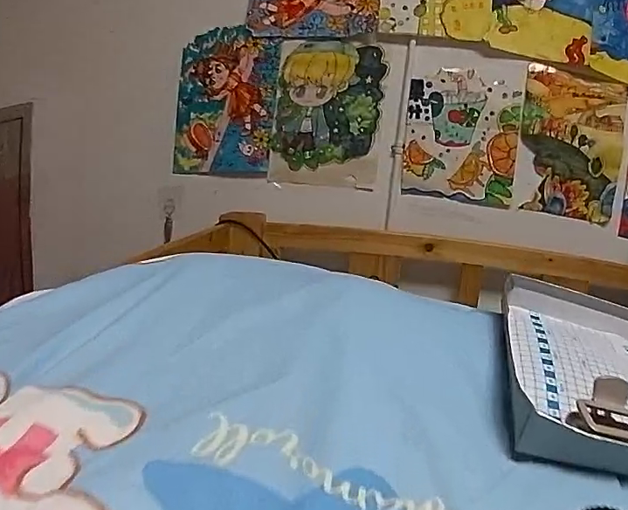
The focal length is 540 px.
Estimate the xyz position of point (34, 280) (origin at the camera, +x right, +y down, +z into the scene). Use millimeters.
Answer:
(-836, 20, 1466)

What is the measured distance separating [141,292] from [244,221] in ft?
2.686

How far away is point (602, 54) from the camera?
112.9 cm

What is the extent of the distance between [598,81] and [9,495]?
1.353 m

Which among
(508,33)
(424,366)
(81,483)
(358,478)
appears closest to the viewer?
(81,483)

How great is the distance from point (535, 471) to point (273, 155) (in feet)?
3.533

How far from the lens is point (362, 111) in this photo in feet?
4.101

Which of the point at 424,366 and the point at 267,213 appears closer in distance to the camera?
the point at 424,366

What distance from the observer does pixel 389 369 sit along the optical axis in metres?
0.387

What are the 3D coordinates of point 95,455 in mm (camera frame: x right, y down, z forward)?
(-114, 92, 245)

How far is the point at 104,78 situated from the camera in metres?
1.333

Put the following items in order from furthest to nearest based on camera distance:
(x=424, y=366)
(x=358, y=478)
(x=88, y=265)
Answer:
(x=88, y=265)
(x=424, y=366)
(x=358, y=478)

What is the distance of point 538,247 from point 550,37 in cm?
53.3

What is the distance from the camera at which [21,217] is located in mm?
1437

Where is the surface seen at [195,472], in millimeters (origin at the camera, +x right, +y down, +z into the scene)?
(-60, 100, 241)

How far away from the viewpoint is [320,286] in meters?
0.472

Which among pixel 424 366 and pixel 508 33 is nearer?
pixel 424 366

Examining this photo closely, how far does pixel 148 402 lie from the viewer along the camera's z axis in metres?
0.307

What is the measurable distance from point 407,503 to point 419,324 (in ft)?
0.636

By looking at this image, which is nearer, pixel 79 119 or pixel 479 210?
pixel 479 210

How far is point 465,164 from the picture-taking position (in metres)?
1.230

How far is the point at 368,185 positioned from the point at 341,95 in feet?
0.753

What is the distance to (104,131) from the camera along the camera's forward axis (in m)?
1.357
